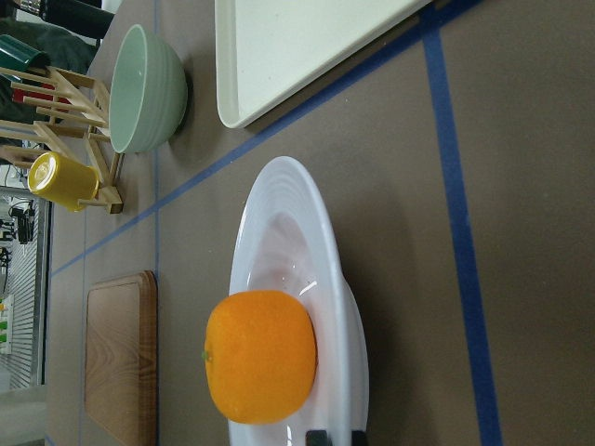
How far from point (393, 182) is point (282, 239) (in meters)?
0.076

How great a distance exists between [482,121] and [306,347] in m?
0.136

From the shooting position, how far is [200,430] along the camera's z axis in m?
0.402

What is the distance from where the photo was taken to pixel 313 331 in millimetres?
225

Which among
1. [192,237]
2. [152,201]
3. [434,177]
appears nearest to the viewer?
[434,177]

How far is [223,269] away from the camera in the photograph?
0.384 meters

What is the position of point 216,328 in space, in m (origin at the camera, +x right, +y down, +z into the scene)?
(-0.042, 0.055, 0.220)

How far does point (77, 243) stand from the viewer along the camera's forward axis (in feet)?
2.941

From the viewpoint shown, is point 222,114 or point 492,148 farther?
point 222,114

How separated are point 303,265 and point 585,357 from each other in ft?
0.468

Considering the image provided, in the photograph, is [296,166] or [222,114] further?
[222,114]

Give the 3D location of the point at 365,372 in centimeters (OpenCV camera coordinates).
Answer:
(3.2, 7.2, 20.3)

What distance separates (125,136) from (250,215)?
29.6cm

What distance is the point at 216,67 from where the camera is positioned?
38.5 centimetres

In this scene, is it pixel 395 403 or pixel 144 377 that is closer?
pixel 395 403

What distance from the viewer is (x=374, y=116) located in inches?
9.78

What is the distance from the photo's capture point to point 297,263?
25.8cm

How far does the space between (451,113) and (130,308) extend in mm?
465

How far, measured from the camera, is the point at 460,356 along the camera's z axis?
7.57 inches

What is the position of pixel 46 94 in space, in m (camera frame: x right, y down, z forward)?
(-0.437, -0.221, 0.743)

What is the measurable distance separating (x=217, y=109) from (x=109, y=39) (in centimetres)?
51.5

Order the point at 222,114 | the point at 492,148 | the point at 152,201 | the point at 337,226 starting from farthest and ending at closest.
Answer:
the point at 152,201, the point at 222,114, the point at 337,226, the point at 492,148

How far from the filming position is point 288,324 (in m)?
0.217
